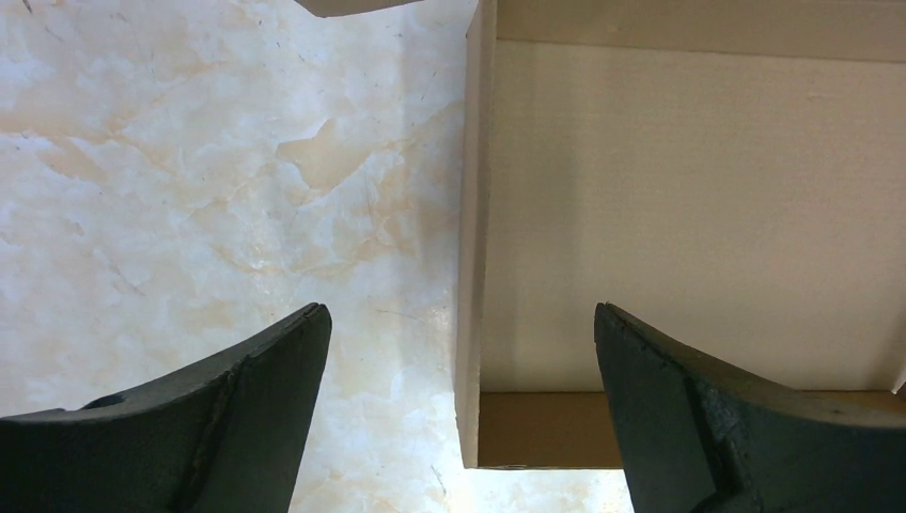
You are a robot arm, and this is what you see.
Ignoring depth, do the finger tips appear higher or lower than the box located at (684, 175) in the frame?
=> lower
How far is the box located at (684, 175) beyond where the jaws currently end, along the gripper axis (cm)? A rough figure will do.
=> 10
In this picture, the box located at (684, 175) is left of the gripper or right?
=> right
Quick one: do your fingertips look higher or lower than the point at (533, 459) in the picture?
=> higher
